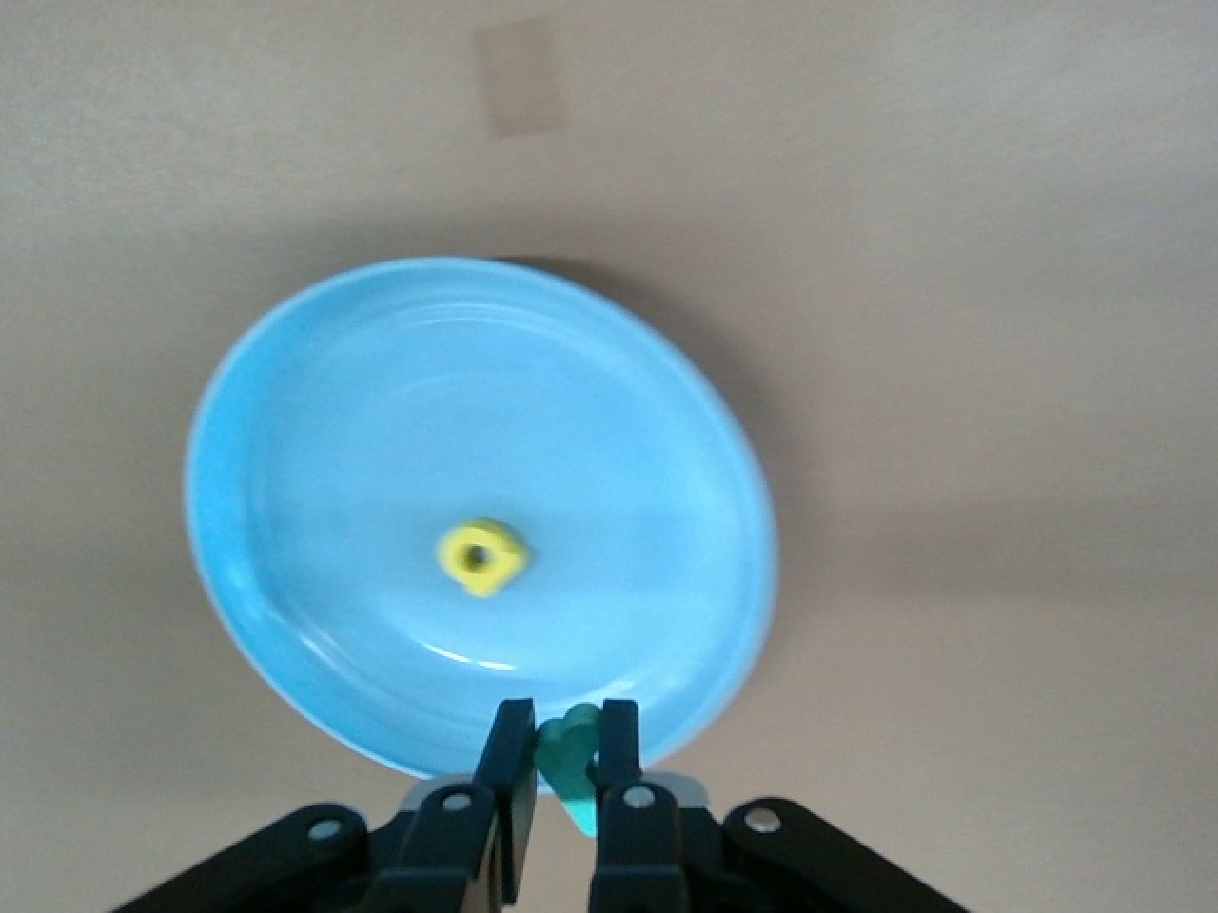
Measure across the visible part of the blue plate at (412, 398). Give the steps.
True size ≈ 19.4 cm
Opposite edges: (189, 531), (767, 496)
Size in pixels = √((767 − 189)² + (531 − 496)²) = 579 px
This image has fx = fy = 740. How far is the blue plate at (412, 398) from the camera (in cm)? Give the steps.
Depth = focal length × true size ÷ size in pixels = 740 × 19.4 ÷ 579 = 24.8 cm
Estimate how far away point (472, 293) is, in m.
0.223
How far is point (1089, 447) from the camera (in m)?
0.232
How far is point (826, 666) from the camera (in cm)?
27.3
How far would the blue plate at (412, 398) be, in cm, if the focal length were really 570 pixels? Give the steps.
Depth = focal length × true size ÷ size in pixels = 570 × 19.4 ÷ 579 = 19.1 cm
